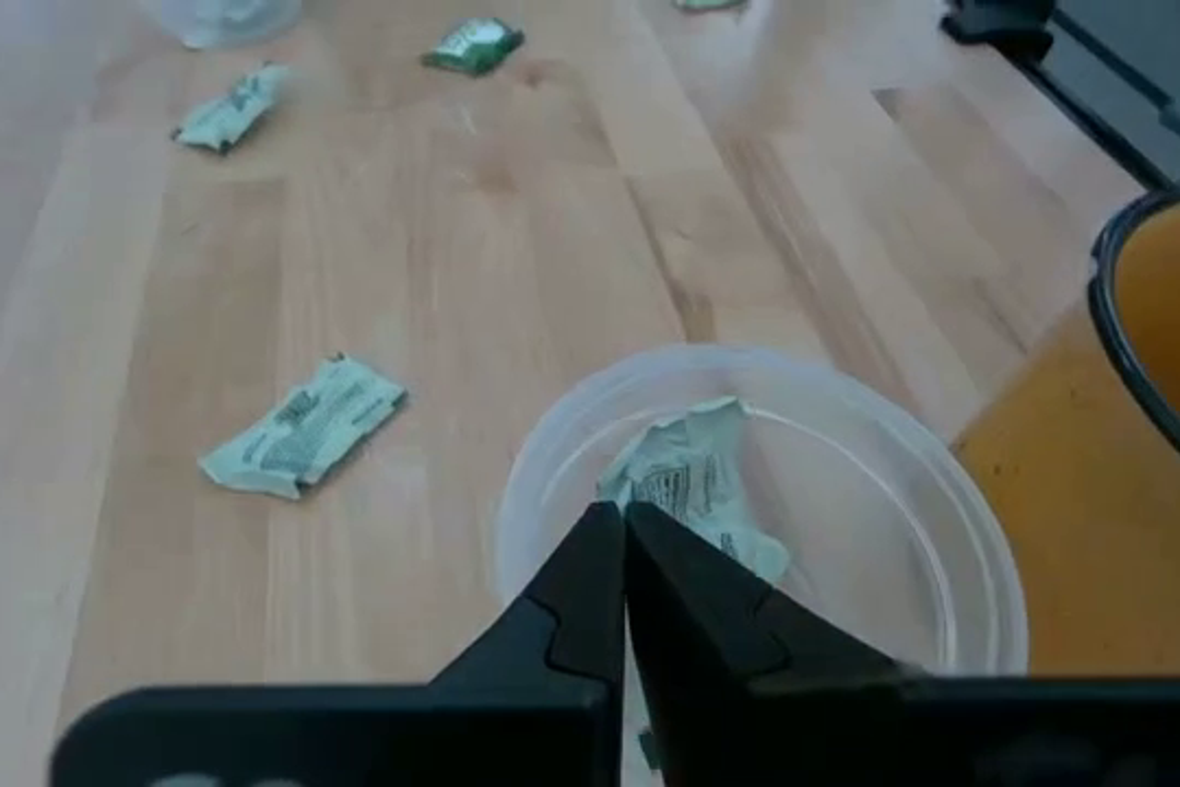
true length of the green-and-white packet located at column 280, row 455: 2.1 inches
